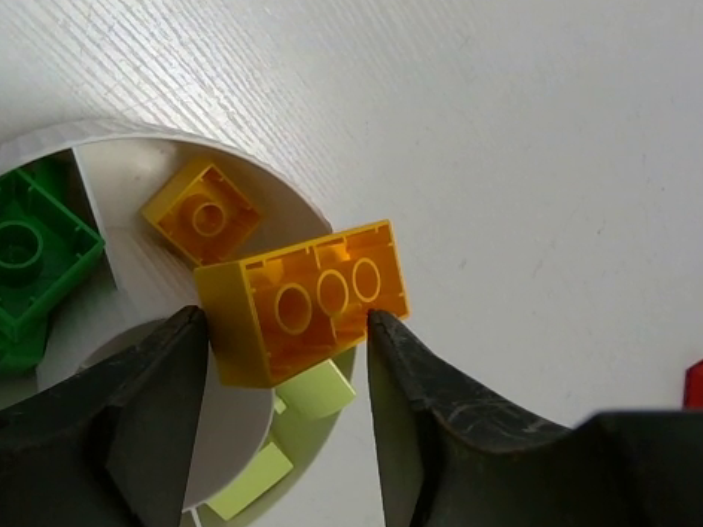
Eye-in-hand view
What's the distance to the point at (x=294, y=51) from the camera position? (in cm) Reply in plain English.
Along the camera's viewing axis, the point at (x=294, y=51) is 26.5 cm out.
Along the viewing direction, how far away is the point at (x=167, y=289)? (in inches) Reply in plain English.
The point at (x=167, y=289) is at a depth of 6.5 in.
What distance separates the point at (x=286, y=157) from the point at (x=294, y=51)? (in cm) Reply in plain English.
In the real scene, the point at (x=286, y=157) and the point at (x=294, y=51) are separated by 4.8 cm, point to point.
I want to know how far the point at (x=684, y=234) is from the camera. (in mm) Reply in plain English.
The point at (x=684, y=234) lies at roughly 468 mm from the camera.
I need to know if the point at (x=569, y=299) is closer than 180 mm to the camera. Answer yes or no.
No
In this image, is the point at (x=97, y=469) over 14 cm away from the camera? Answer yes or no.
No
